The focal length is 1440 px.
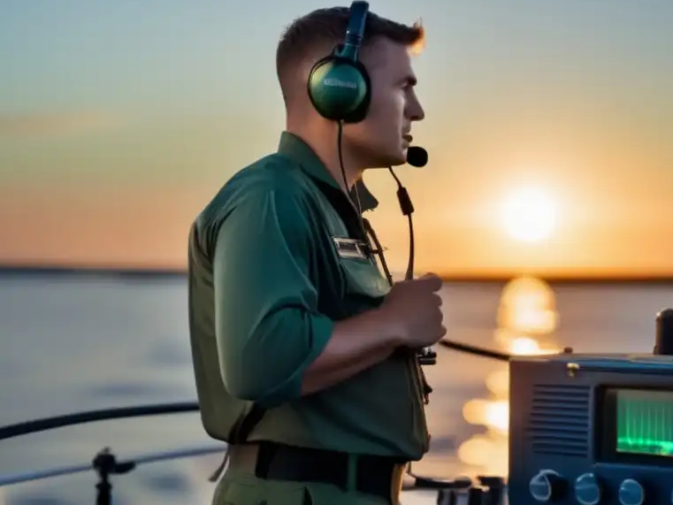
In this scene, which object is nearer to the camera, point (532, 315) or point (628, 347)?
point (628, 347)

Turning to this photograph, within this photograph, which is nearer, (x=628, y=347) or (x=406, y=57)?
(x=406, y=57)

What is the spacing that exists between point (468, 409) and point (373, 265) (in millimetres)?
14843

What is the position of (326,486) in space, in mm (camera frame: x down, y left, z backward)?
(293, 12, -1810)

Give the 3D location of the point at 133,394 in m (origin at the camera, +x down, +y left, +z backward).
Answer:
(2.22, 3.19, -22.74)

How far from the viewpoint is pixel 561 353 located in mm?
2225

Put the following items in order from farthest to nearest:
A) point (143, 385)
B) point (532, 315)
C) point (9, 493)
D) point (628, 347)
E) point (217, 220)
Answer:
point (532, 315) → point (628, 347) → point (143, 385) → point (9, 493) → point (217, 220)

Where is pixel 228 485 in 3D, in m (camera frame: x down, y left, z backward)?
(0.30, 0.14, -1.86)

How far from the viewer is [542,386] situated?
2150 mm

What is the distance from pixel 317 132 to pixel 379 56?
134 mm

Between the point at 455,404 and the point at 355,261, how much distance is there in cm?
1566

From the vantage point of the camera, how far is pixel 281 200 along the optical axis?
1.77 meters

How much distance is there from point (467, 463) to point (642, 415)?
380 inches

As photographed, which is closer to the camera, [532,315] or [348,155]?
[348,155]

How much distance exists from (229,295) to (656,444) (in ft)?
2.35

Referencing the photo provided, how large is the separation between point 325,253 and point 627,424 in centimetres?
56

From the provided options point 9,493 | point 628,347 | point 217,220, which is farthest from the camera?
point 628,347

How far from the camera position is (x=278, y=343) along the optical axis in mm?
1653

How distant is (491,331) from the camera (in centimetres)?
3882

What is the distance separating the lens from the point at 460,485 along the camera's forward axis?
8.23 ft

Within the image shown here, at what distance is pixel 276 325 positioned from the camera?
165cm

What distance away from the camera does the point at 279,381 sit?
167 centimetres

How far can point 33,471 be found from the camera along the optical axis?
8.89ft
